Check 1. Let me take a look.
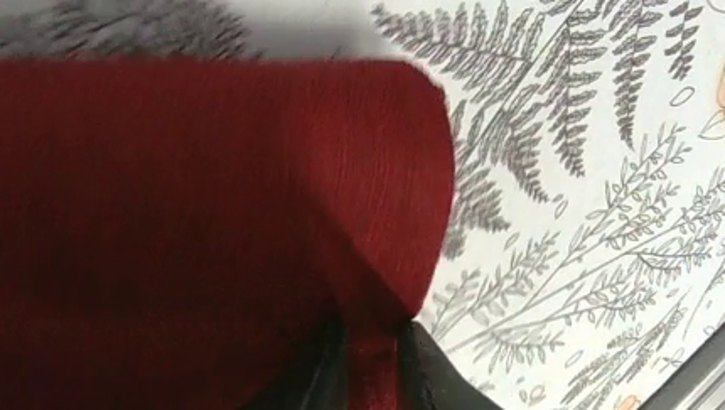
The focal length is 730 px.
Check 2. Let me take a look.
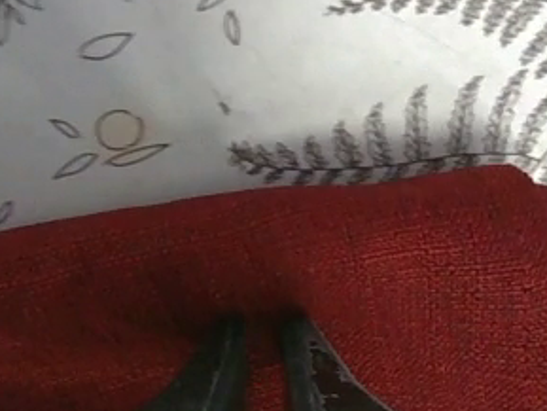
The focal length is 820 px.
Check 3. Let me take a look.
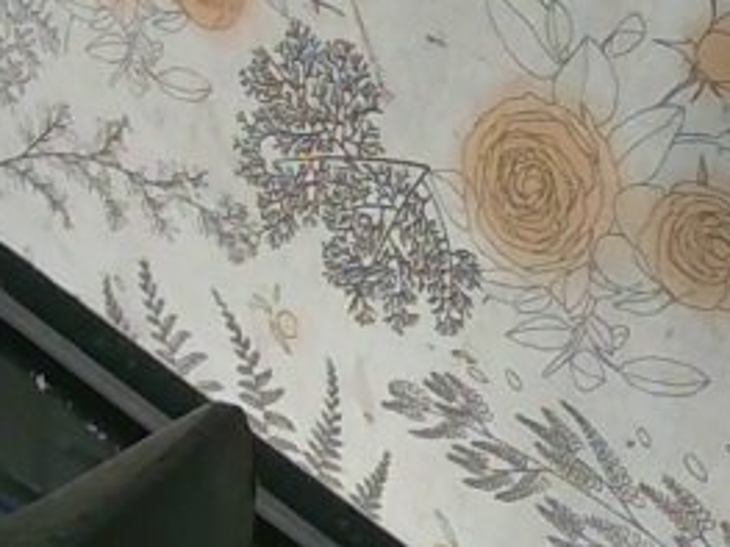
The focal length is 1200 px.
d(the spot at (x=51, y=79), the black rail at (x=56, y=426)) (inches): 4.5
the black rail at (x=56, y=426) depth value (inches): 15.9
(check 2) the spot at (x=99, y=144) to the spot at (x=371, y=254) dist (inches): 2.0
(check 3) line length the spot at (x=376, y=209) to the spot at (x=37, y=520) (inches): 7.4
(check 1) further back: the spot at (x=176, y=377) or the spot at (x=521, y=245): spot at (x=521, y=245)
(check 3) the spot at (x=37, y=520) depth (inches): 4.2
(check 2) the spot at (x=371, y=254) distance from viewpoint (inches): 5.7
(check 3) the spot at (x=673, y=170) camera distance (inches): 9.2
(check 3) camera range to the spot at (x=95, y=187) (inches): 14.2
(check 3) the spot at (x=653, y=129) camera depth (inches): 9.2
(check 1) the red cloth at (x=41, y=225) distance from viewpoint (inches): 4.4
